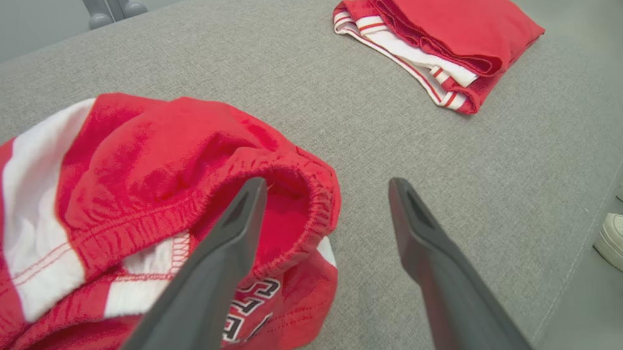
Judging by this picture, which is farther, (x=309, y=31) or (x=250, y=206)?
(x=309, y=31)

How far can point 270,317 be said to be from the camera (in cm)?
14.8

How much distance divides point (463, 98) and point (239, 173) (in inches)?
9.23

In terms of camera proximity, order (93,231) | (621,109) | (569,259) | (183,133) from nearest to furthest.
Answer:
(93,231) → (183,133) → (569,259) → (621,109)

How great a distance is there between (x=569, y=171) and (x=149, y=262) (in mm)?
344

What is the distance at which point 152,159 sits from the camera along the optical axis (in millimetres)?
137

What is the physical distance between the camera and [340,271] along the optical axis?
0.193 m

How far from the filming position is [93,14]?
0.543m

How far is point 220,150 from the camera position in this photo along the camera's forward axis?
0.150 m

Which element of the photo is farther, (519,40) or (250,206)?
(519,40)

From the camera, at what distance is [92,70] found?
27.2 centimetres

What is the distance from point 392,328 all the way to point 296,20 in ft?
1.036

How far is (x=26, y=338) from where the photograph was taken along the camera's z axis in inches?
4.14

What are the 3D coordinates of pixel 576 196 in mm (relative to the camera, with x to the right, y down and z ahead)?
(237, 19, 264)

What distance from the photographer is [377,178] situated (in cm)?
23.2

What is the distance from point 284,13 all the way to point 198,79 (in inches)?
5.70

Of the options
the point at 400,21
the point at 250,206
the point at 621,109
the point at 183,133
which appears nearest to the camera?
the point at 250,206

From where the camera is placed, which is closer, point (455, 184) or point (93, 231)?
point (93, 231)

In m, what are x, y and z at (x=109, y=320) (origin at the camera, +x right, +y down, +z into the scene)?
(-0.077, 0.056, 0.117)

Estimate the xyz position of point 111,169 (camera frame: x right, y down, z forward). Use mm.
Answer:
(-86, -3, 132)

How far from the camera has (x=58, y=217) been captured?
123 millimetres

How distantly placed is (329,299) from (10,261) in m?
0.140

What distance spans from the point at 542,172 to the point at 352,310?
0.710 feet
